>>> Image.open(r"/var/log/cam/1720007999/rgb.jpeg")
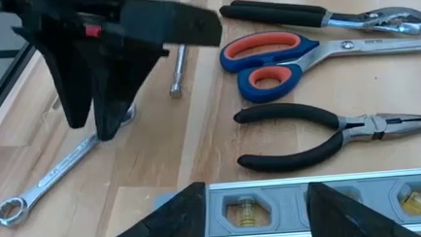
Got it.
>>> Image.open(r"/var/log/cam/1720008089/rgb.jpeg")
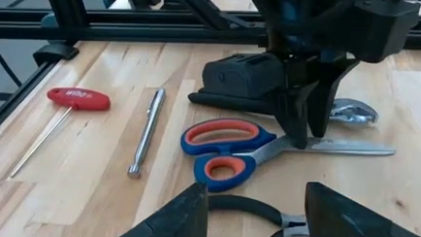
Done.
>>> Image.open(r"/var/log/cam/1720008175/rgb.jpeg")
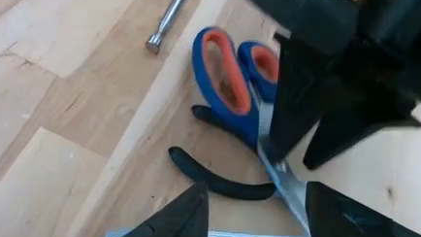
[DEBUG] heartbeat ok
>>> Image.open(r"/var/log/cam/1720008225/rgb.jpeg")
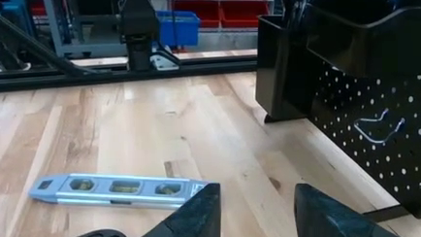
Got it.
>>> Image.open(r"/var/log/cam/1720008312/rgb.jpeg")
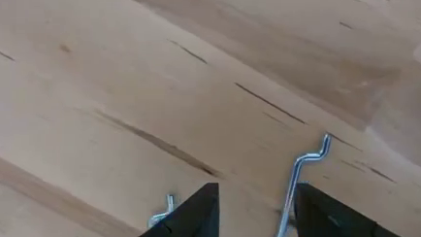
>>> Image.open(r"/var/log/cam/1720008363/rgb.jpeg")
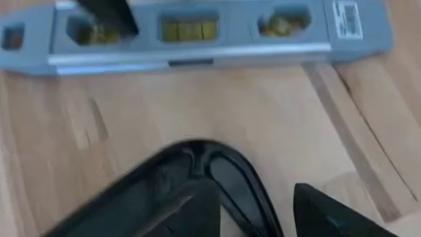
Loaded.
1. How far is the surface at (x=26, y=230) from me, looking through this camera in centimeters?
16 cm
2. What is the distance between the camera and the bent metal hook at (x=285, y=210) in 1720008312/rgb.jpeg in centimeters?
14 cm
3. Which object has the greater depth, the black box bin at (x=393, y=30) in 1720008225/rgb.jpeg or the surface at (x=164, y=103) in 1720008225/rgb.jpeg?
the surface at (x=164, y=103) in 1720008225/rgb.jpeg
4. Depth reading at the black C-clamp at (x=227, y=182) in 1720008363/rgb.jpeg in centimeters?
15 cm
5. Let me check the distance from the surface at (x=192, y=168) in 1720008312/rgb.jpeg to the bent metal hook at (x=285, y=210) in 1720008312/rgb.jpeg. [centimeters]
5 cm
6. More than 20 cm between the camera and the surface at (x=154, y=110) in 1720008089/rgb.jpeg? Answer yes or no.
yes
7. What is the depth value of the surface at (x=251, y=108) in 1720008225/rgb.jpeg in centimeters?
61 cm
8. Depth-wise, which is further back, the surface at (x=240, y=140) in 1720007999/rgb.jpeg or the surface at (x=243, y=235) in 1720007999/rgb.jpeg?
the surface at (x=240, y=140) in 1720007999/rgb.jpeg
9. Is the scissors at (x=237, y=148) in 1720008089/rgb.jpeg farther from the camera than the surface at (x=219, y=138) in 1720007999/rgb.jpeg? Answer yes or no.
yes
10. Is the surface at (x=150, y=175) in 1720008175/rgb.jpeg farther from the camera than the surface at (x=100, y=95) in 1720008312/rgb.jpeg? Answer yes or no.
yes
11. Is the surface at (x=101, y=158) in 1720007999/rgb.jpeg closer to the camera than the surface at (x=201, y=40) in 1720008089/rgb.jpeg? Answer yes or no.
yes
